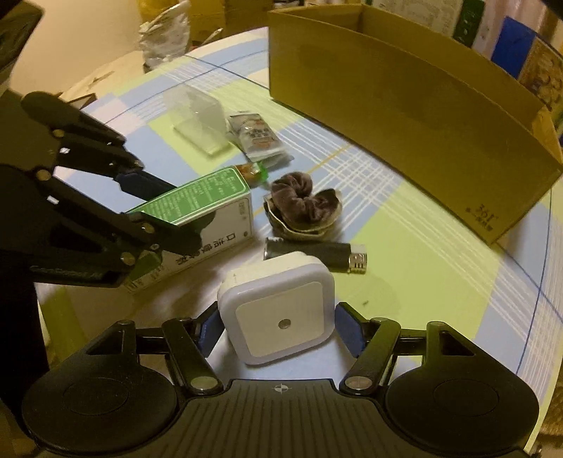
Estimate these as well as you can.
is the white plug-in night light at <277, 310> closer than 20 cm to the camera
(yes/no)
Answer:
Yes.
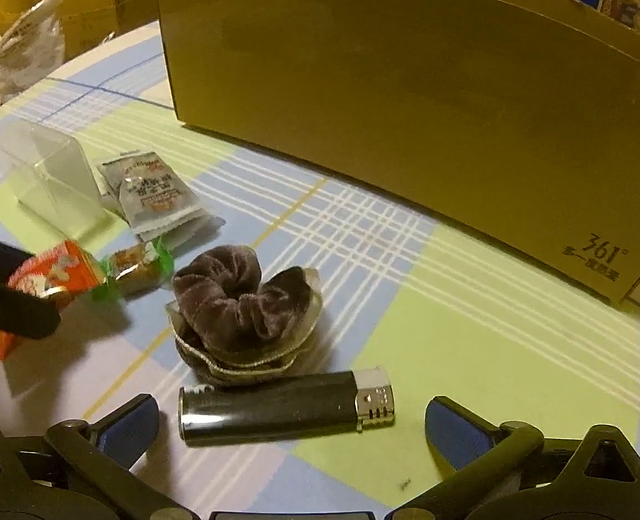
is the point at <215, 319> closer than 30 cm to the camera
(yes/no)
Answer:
Yes.
